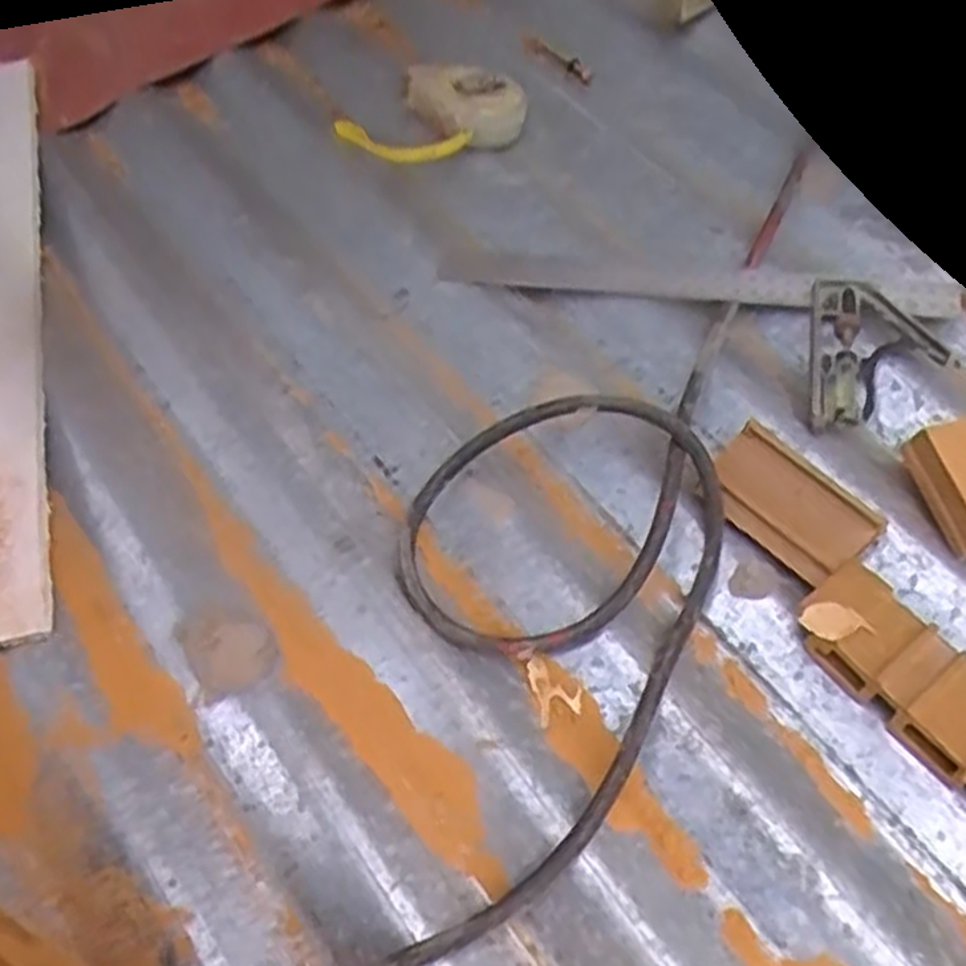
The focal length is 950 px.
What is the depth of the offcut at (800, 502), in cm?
48.0
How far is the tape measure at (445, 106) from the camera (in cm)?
64.0
